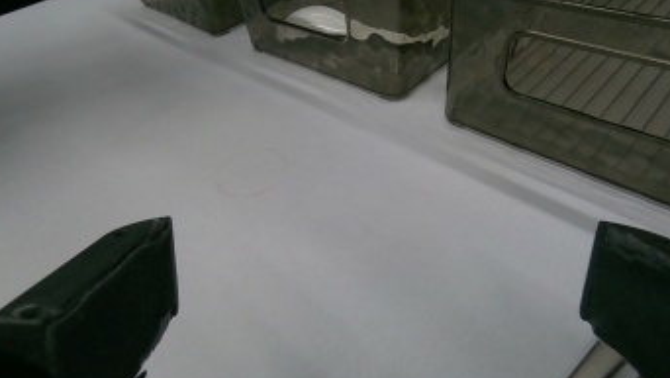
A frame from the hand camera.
How far away from the viewer does the bins at pixel (604, 91) sit?
About 243mm
what depth is the table at pixel (312, 237) at
About 196mm
The spot at (169, 290) is how far from the camera?
About 83mm
